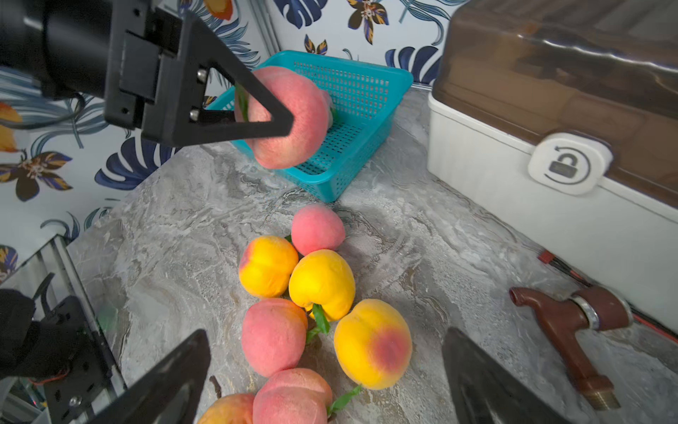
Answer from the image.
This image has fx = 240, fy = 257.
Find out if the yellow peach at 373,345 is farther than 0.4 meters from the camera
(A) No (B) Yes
(A)
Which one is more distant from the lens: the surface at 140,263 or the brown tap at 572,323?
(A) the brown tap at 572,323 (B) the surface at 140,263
(B)
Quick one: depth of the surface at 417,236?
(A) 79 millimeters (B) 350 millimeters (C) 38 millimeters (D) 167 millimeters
(B)
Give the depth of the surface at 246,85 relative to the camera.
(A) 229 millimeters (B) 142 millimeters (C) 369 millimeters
(B)
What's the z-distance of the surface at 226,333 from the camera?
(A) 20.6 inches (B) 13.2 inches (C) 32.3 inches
(B)
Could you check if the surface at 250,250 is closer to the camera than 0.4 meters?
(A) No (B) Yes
(B)
